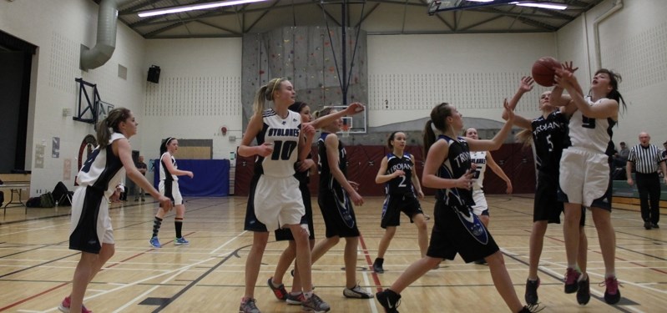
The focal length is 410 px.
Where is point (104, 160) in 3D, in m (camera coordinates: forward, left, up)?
(2.87, 1.61, -0.03)

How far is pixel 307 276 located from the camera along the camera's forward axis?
306cm

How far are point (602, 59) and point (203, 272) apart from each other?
19.1 metres

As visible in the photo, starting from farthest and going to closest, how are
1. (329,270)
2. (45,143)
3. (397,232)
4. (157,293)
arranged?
(45,143) → (397,232) → (329,270) → (157,293)

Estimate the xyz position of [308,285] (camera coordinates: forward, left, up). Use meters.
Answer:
(3.06, 0.19, -0.97)

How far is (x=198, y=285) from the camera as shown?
3.94 meters

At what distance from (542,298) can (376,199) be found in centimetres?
1461

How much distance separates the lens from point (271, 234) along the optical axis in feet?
26.4

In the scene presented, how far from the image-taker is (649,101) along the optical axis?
588 inches

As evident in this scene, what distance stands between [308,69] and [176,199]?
561 inches

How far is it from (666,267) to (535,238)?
2.34 metres

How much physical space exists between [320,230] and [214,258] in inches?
124

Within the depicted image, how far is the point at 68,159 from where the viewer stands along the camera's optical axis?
15445 mm

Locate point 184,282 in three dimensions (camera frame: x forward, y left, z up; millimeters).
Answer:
(4070, 1483, -1258)

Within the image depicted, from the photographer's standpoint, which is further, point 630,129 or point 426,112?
point 426,112

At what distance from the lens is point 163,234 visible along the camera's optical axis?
7617 millimetres

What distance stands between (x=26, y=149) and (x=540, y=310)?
1611cm

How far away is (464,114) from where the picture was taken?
66.7 ft

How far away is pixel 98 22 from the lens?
16375 millimetres

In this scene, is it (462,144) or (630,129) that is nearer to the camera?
(462,144)

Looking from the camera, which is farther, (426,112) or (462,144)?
(426,112)

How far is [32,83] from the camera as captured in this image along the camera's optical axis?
45.8ft

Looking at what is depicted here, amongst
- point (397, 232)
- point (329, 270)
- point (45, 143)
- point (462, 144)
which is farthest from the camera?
point (45, 143)
